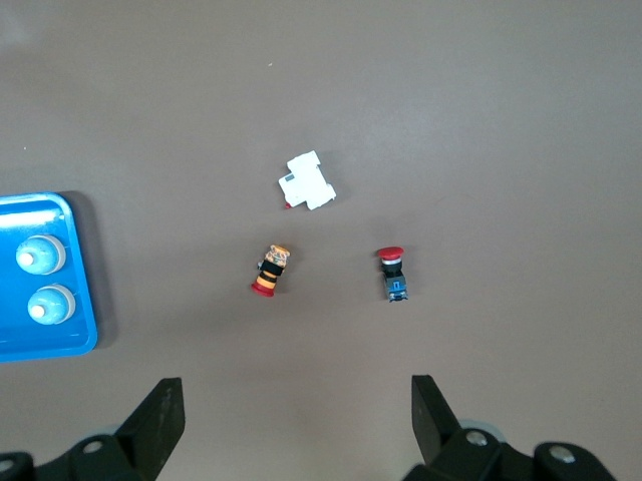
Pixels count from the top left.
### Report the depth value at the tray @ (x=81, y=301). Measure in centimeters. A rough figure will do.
63

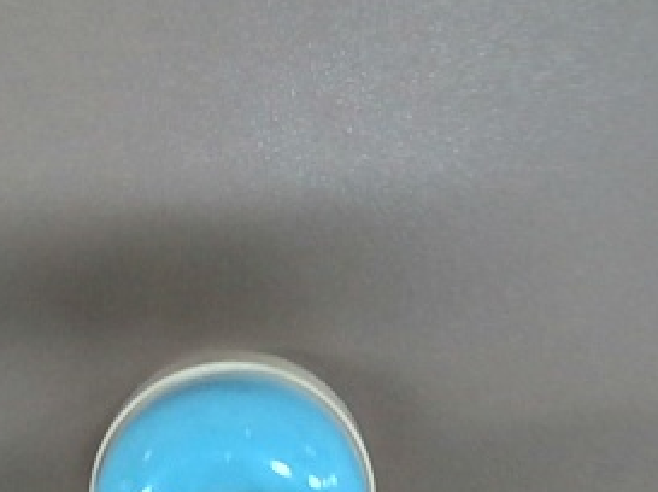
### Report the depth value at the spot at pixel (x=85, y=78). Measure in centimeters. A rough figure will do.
21

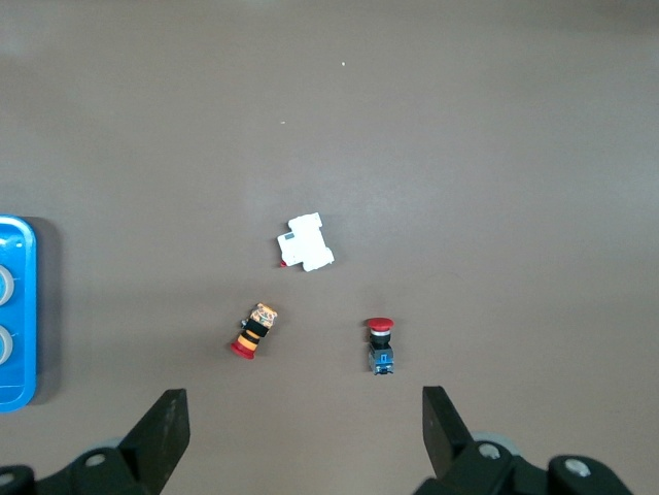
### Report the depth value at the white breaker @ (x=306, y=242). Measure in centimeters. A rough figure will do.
56

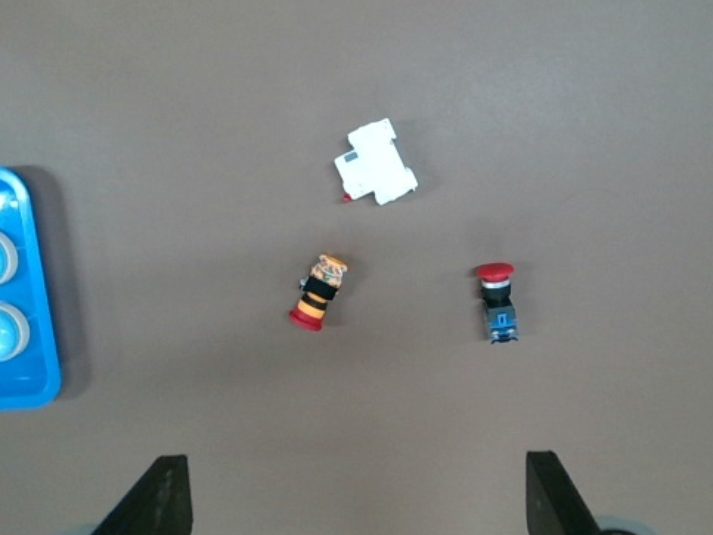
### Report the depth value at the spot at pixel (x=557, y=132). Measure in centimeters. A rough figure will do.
57

